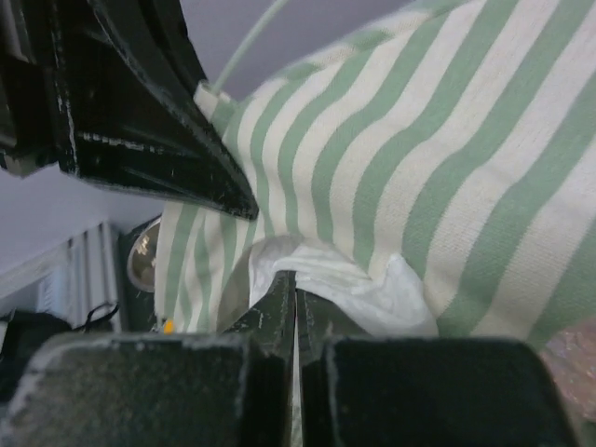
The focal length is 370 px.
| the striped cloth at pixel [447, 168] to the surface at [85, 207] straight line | 66.8 cm |
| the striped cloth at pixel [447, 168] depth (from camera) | 9.7 cm |
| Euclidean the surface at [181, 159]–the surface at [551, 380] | 14.5 cm |
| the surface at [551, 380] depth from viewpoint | 3.3 cm |
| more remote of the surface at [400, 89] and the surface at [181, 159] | The surface at [181, 159] |
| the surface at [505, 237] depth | 8.4 cm |
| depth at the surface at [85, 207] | 62.3 cm |
